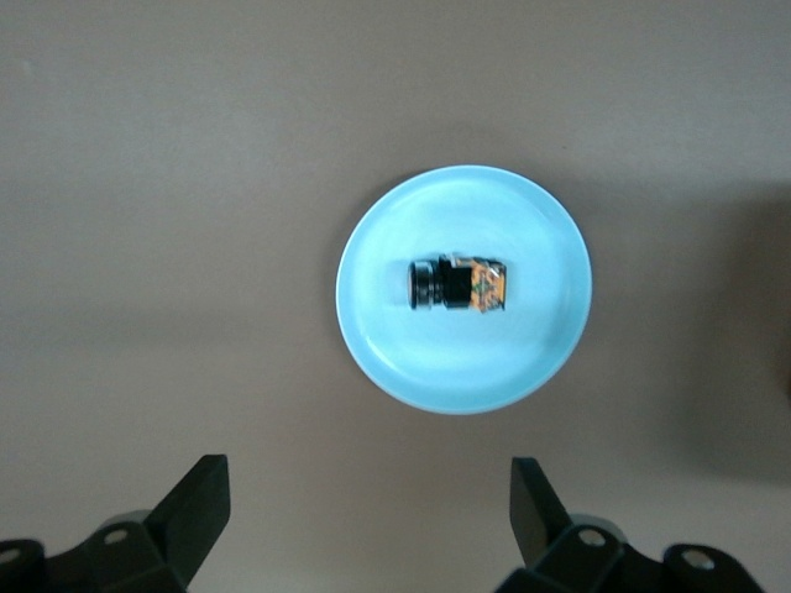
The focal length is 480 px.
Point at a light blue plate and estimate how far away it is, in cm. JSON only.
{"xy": [467, 361], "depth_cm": 37.8}
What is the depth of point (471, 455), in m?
0.406
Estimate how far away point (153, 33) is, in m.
0.312
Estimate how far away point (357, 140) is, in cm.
33.4
